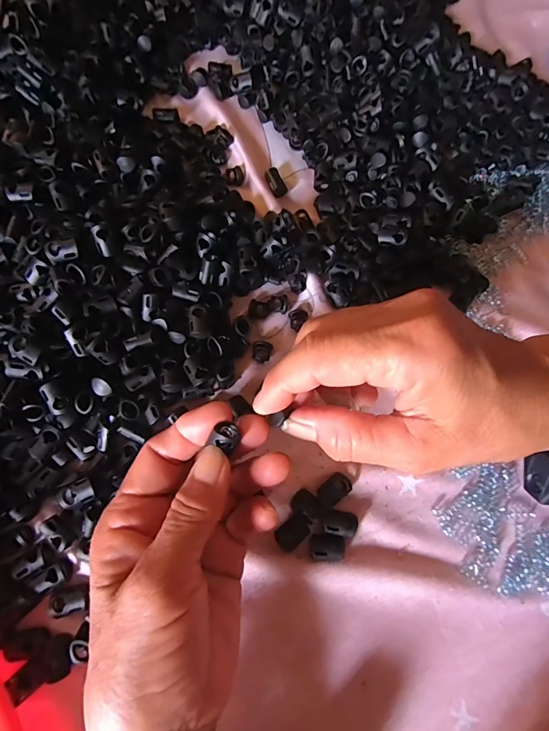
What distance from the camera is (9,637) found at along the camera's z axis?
0.213 m

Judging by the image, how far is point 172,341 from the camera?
0.249 metres

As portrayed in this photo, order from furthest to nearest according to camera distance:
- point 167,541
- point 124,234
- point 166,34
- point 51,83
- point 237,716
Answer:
point 166,34, point 51,83, point 124,234, point 237,716, point 167,541

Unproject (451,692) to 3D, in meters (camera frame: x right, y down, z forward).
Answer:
(0.097, 0.179, 0.216)

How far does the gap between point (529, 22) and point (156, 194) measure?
14.75 inches

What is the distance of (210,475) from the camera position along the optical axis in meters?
0.182

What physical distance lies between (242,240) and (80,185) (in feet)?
0.391

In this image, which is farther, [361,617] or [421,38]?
[421,38]

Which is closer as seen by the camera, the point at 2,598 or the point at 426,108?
the point at 2,598

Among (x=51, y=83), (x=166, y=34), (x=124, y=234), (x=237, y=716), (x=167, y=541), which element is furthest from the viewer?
(x=166, y=34)

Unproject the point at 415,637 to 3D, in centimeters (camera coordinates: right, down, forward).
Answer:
(8.0, 15.4, 22.3)

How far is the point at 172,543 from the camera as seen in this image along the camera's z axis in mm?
162

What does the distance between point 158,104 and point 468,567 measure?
400mm

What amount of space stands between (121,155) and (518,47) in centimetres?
35.5

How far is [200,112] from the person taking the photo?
0.321 meters

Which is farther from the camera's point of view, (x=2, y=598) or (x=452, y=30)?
(x=452, y=30)

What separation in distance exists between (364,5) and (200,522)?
37.1cm

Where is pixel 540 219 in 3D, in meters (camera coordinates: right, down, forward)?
(0.199, -0.110, 0.296)

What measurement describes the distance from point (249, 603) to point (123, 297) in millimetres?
197

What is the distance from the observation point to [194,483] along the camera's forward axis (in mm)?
182

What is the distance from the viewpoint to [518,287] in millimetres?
283

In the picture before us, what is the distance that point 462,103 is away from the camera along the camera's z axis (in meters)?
0.310

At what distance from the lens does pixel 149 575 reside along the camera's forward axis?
0.501 ft
